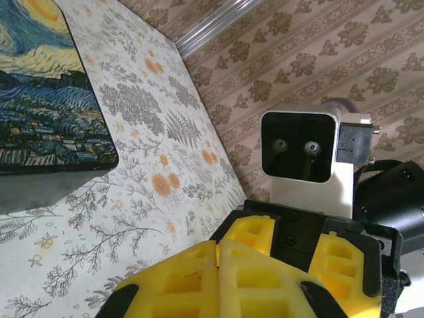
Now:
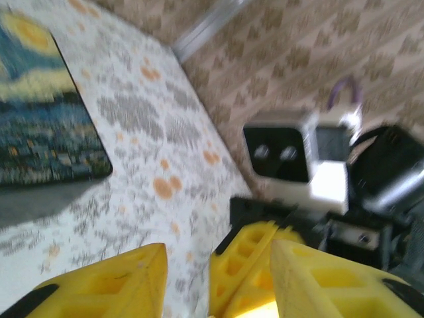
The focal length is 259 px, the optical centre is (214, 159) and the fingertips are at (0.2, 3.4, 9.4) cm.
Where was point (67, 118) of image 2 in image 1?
[74, 101]
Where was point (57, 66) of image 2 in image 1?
[65, 44]
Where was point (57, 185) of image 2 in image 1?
[59, 173]
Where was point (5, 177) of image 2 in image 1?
[5, 158]
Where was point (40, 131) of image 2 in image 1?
[45, 111]
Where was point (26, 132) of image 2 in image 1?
[31, 111]
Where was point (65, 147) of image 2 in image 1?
[71, 131]
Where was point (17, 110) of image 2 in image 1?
[22, 85]
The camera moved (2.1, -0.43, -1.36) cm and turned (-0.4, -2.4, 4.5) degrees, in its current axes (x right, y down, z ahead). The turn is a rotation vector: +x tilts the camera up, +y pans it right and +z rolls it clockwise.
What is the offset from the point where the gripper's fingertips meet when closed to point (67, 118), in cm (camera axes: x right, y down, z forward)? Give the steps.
Match in image 1: (74, 101)
Lens distortion: small
Corrected for the turn = (74, 101) rotated by (0.4, 2.4, -4.5) degrees = (83, 111)
Parallax in x = 83 - 67 = 16 px
Pixels from centre = 83 - 214 = -131 px
Depth = (focal length * move right - pixels from centre * move ahead) / parallax = (259 * 2.1 - (-131) * (-1.36)) / 16 = (543.9 - 178.16) / 16 = 365.74 / 16 = 22.9 cm
Right of the camera: about -13.2 cm
Down from the camera: about -3.6 cm
Offset = (right, down, depth) - fingertips = (-13.2, -3.6, 22.9) - (0.2, 3.4, 9.4) = (-13.4, -7.0, 13.5) cm
Is that point where the fingertips would close? no
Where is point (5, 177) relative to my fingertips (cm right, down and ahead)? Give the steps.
Match in image 1: (5, 158)
Lens distortion: small
Corrected for the turn = (5, 158) rotated by (0.4, 2.4, -4.5) degrees = (23, 172)
Parallax in x = 23 - 5 = 18 px
Pixels from centre = 23 - 214 = -191 px
Depth = (focal length * move right - pixels from centre * move ahead) / parallax = (259 * 2.1 - (-191) * (-1.36)) / 18 = (543.9 - 259.76) / 18 = 284.14 / 18 = 15.8 cm
Right of the camera: about -12.9 cm
Down from the camera: about 1.1 cm
Offset = (right, down, depth) - fingertips = (-12.9, 1.1, 15.8) - (0.2, 3.4, 9.4) = (-13.1, -2.3, 6.4) cm
Is that point where the fingertips would close? no
